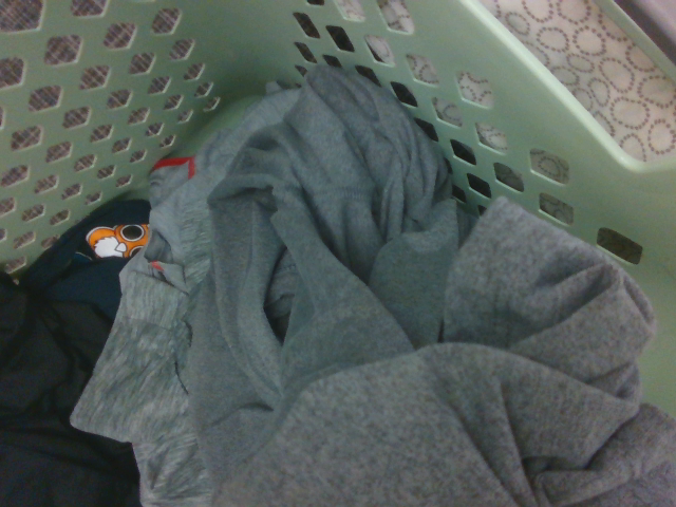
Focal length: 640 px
### What's the length of the vector from pixel 114,485 to the darker garment at 42,358 in millimetres? Roughly is fine.
119mm

### What's the distance to the darker garment at 42,358 from the camera position in millimetres? Roughly is fine.
523mm

### Camera distance of pixel 185,324 in millimetres? Roughly is fine.
508mm

### What's the distance from my viewpoint to pixel 153,200 in millimetres? Roughly is fine.
537mm

### What's the length of the vector from pixel 37,391 to pixel 153,200 in millimetres? Roughly is fine.
178mm

### Report the point-to-point distance between pixel 185,324 and pixel 168,204. (in millimetres) Roughly is fine.
98mm

### If I'm looking through this camera, how far away is pixel 37,391 in millimetres? Roughly is fine.
513mm

### What's the length of the vector from pixel 121,342 to pixel 93,265 in millimetres? Roughly is fine.
72mm

